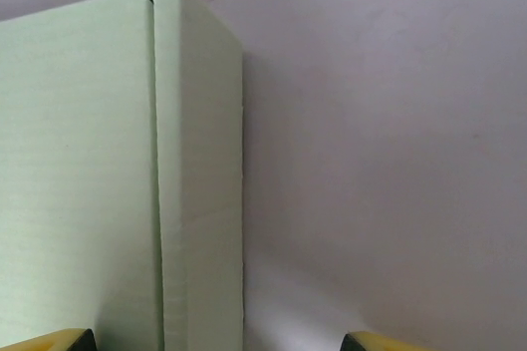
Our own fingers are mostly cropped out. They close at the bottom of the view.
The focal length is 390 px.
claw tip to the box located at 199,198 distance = 36 mm
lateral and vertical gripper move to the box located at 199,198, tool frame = 4 mm left; 34 mm up
